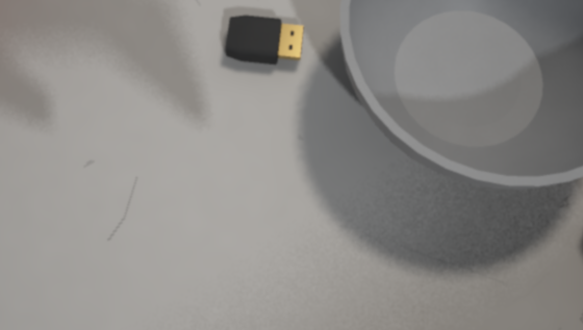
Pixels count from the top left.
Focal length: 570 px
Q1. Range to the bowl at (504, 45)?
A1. 22.9 cm

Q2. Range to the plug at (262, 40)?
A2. 22.1 cm

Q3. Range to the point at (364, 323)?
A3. 20.0 cm

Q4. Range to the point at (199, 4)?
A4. 23.6 cm

